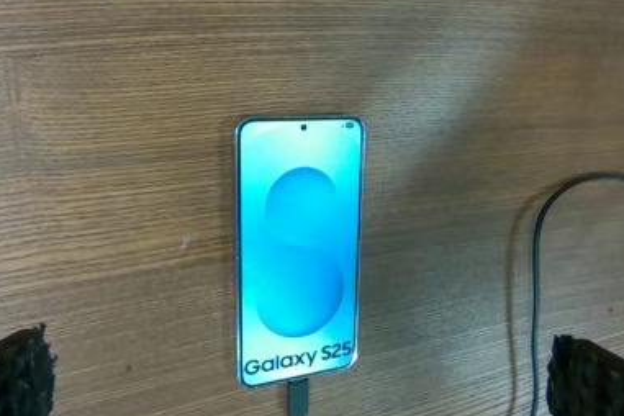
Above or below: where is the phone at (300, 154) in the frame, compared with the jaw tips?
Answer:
above
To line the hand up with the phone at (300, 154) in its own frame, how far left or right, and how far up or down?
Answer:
5mm to the left; 38mm down
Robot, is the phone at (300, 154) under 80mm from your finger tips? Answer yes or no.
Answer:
no
